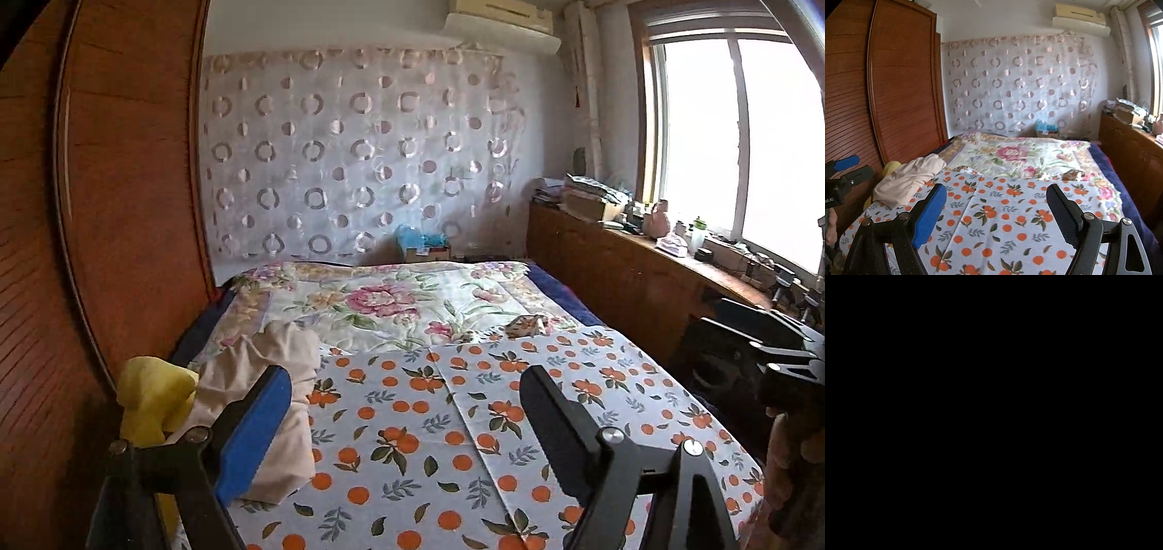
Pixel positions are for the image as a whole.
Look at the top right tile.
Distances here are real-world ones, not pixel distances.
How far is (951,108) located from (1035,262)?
2.287 metres

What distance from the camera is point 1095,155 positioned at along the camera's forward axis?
40.98 inches

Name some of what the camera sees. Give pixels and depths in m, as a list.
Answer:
- beige garment (908, 179): 0.381 m

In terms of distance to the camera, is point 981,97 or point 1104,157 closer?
point 1104,157

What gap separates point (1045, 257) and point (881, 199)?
459mm

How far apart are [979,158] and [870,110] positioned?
847 millimetres

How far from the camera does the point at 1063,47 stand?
5.226 feet

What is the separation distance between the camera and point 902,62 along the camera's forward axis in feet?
2.652

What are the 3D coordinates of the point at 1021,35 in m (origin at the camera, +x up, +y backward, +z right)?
(1.420, -1.673, 0.373)

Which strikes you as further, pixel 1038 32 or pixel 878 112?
pixel 1038 32

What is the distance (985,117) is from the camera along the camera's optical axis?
7.093 ft

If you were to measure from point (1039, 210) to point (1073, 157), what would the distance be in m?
0.906

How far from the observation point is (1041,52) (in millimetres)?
1693

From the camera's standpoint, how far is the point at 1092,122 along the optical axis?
180.6cm

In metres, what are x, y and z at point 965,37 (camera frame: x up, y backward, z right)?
(1.523, -1.850, -0.430)

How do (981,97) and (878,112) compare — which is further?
(981,97)

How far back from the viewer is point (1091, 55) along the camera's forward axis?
4.972 ft

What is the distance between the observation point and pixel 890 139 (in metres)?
0.796
